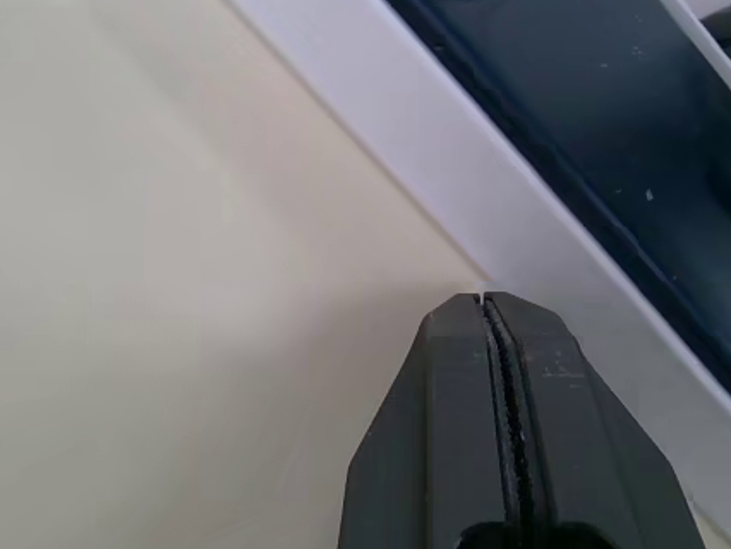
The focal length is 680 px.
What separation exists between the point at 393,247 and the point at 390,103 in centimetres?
2.3

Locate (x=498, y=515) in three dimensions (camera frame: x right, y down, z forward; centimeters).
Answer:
(1.1, 2.0, 5.6)

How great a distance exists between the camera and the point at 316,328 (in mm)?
97

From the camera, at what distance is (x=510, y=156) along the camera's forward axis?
9.2cm

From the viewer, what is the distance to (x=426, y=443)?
0.210 ft

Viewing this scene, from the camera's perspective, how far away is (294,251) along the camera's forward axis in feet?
0.327

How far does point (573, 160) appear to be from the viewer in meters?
0.095

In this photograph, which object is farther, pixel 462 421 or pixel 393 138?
pixel 393 138

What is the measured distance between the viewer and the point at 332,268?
0.102 meters

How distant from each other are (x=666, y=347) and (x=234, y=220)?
0.064 metres

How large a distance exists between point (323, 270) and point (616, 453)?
52mm

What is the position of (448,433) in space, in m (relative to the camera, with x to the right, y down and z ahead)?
(0.008, 0.015, 0.063)

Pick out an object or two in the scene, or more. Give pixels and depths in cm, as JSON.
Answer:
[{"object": "wall", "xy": [436, 170], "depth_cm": 10.0}]

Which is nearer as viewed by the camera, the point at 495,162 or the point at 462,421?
the point at 462,421

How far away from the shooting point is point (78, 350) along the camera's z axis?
80mm

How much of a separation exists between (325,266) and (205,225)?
0.018 m

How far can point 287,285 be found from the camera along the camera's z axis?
9.7 cm

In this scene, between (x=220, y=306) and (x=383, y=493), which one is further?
(x=220, y=306)
